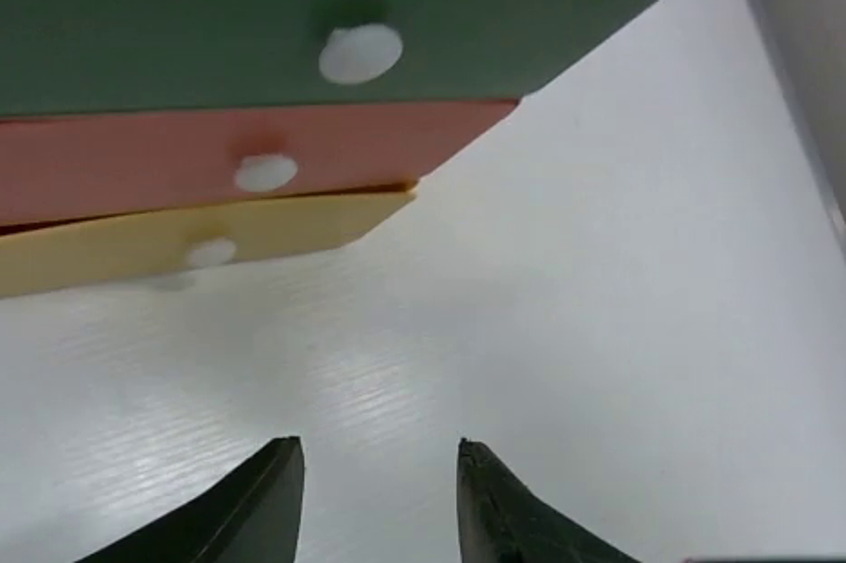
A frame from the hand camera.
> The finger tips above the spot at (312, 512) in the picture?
Yes
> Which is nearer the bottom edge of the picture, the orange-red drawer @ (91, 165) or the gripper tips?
The gripper tips
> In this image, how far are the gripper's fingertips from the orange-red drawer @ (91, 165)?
About 128 millimetres
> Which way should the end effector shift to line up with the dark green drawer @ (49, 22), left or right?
Left
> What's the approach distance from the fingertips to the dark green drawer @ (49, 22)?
About 62 millimetres
